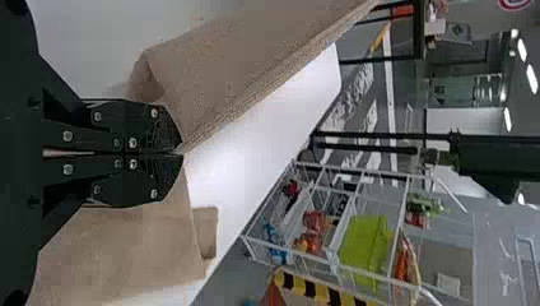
Is the surface at (191, 237) or the surface at (489, 182) the nearer one? Tell me briefly.
=> It looks like the surface at (191, 237) is nearer.
Tell me the distance from the viewpoint to the surface at (382, 249). [cm] A rough figure will do. Tell me briefly.
=> Roughly 151 cm from the viewpoint.
Compare the surface at (273, 212) with the surface at (414, 269): which one is closer to the camera? Tell me briefly.
=> The surface at (414, 269).
From where this photo was taken, how far away is the surface at (479, 222) in cm? A rough figure will do. Tell me briefly.
=> Depth: 160 cm.
Compute the depth of the surface at (284, 176) in camera coordinates. [cm] A rough figure will do. Tell me briefly.
=> About 204 cm from the camera.
